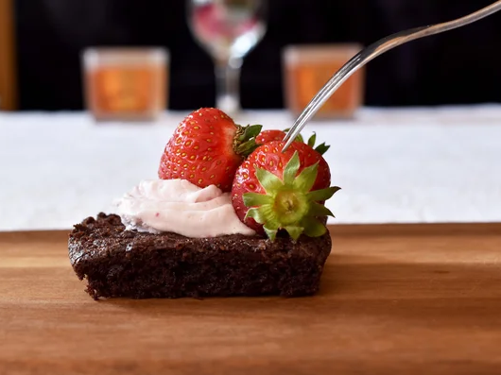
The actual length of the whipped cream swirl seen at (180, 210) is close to 4.7 centimetres.
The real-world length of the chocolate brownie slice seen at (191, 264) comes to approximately 8.1 centimetres.
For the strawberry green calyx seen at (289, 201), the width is 2.8 centimetres.
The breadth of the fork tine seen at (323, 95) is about 0.4 centimetres.
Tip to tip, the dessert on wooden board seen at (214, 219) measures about 8.9 centimetres.
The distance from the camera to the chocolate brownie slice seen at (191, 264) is 39.9 centimetres.
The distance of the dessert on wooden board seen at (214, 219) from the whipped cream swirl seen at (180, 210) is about 1.2 centimetres.
